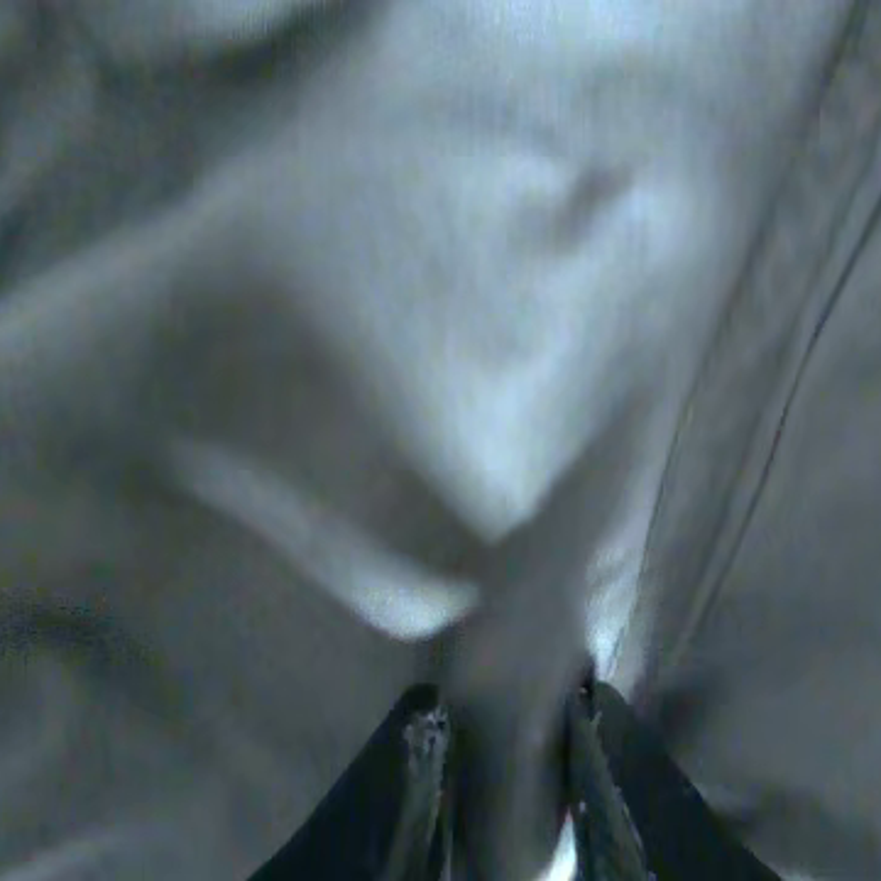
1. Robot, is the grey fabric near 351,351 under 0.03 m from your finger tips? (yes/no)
No.
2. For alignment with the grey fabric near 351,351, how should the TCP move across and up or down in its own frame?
Left by 0.021 m and up by 0.036 m.
